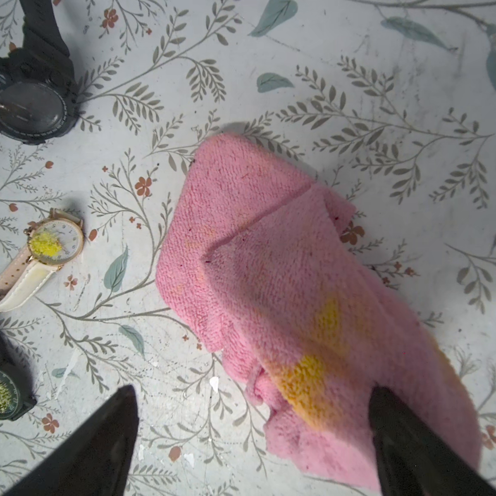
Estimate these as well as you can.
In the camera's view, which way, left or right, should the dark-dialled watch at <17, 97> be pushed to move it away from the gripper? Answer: left
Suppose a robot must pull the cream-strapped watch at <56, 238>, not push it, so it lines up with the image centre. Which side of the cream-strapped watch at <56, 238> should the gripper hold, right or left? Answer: right
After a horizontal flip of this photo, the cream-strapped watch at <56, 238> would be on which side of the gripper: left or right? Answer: right
